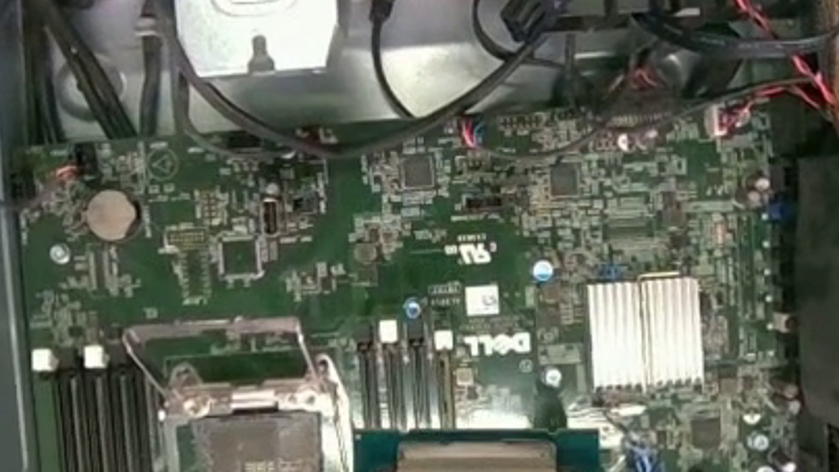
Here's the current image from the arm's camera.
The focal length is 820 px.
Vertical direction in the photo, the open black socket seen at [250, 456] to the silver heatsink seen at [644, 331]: up.
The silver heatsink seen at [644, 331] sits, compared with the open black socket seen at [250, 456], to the right in the photo.
